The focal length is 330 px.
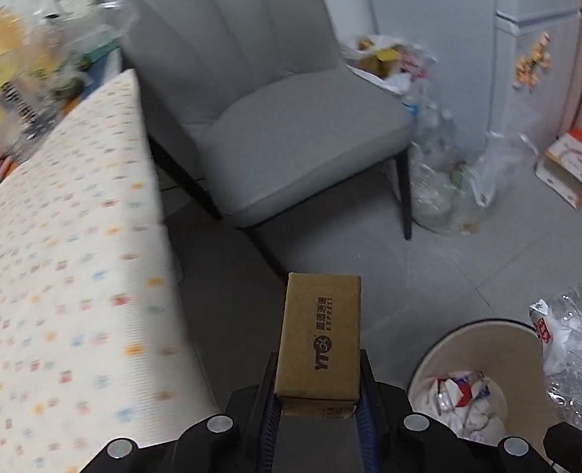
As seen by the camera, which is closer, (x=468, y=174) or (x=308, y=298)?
(x=308, y=298)

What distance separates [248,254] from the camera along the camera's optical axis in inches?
43.42

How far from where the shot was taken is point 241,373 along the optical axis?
896 mm

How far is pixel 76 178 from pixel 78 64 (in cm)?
41.7

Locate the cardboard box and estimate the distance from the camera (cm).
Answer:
(320,345), 9.9 cm

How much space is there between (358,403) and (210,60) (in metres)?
0.848

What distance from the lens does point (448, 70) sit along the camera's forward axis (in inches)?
31.96

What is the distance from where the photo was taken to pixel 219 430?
0.238 ft

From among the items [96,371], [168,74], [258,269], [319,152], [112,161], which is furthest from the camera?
[258,269]

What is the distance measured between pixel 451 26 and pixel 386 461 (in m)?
0.960

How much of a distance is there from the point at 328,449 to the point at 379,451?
80.8 centimetres

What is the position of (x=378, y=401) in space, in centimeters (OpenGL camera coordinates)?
(2.4, -4.6, -8.3)

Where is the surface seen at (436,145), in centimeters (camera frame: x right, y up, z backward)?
(42.4, 28.3, -90.5)

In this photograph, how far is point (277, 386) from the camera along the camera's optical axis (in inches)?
3.60

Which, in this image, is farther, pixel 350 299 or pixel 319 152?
pixel 319 152

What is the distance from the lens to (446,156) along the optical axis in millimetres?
894

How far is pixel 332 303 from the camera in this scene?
109mm

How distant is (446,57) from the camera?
0.782 m

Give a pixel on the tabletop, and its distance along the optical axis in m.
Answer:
(44,310), 0.184 m
